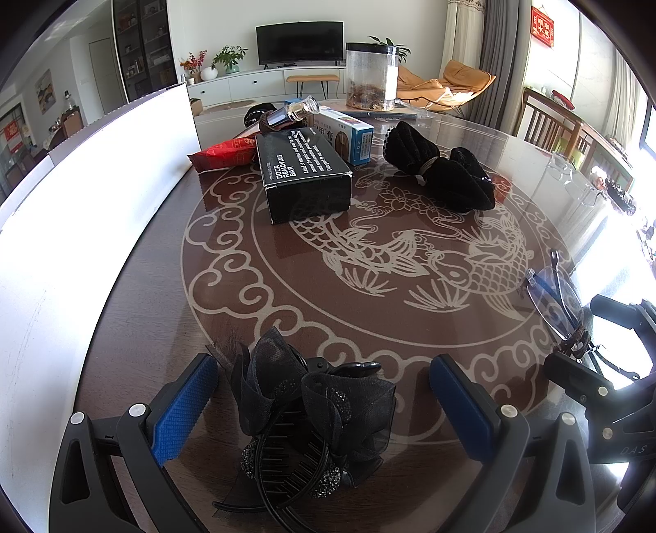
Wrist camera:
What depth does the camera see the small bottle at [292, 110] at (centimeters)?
19.3 centimeters or so.

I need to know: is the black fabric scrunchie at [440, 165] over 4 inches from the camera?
yep

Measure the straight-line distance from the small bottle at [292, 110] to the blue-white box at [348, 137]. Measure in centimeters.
They're about 5.8 centimeters apart.

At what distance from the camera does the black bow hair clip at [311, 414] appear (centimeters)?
The depth is 7.4 centimeters.

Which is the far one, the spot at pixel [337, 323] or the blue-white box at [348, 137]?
The blue-white box at [348, 137] is the more distant one.

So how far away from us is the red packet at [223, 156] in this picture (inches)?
It's roughly 7.9 inches from the lens.

